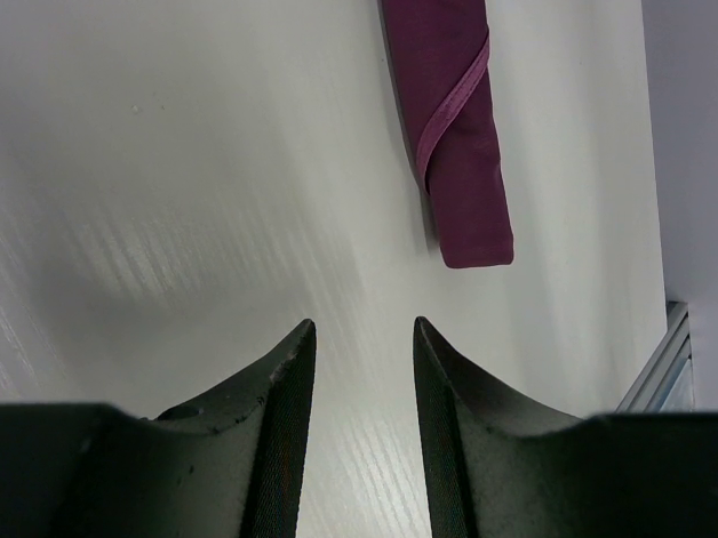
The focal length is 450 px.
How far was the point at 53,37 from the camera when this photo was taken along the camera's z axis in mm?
120

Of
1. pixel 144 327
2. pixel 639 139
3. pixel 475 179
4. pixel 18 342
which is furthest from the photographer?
pixel 639 139

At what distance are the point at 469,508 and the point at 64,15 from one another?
0.153 m

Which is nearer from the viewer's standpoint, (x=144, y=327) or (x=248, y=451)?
(x=248, y=451)

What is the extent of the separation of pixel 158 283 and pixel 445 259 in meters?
0.129

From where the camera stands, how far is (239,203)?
6.17 inches

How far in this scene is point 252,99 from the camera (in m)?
0.158

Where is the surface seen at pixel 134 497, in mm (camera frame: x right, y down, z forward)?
(-21, 21, 42)

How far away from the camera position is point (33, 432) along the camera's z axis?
0.034 m

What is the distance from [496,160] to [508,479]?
179mm

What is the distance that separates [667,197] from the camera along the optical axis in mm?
502

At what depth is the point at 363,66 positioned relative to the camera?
0.191m

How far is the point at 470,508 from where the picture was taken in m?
0.067

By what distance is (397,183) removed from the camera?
0.206 meters

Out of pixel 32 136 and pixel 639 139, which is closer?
pixel 32 136

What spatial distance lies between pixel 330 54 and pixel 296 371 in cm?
13.2

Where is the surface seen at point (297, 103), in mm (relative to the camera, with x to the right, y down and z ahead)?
(-23, -63, 170)

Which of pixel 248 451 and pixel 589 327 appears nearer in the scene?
pixel 248 451

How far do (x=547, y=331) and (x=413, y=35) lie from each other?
214mm

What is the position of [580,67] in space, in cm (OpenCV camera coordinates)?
(16.3, -14.8, 32.6)

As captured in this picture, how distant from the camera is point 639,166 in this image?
0.416 metres

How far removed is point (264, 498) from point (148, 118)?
0.115 metres

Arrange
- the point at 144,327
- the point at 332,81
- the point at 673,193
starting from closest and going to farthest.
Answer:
the point at 144,327, the point at 332,81, the point at 673,193
